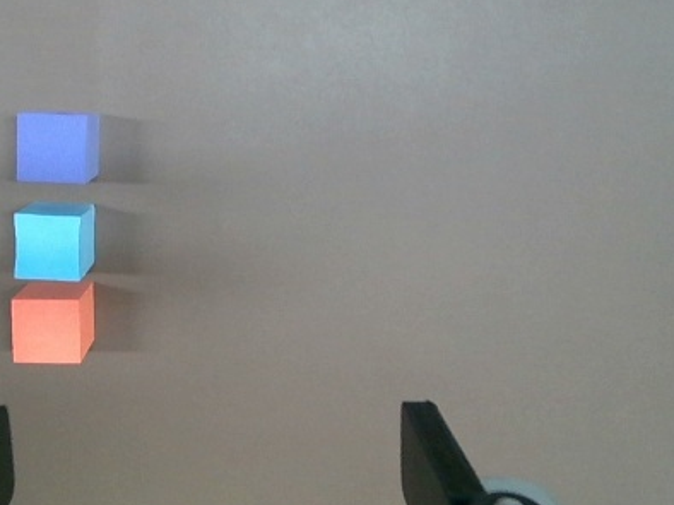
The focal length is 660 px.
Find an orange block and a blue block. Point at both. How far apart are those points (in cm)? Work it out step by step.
Orange block: pixel (50, 312), depth ~ 59.8 cm
Blue block: pixel (53, 231), depth ~ 57.9 cm
Difference across the image ~ 7.5 cm
Depth difference = 59.8 - 57.9 = 1.9 cm
Total distance = sqrt(difference across the image**2 + depth difference**2) = sqrt(7.5**2 + 1.9**2) = 7.7 cm
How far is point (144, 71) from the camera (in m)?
0.626
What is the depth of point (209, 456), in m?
0.680
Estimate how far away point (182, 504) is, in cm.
68.7
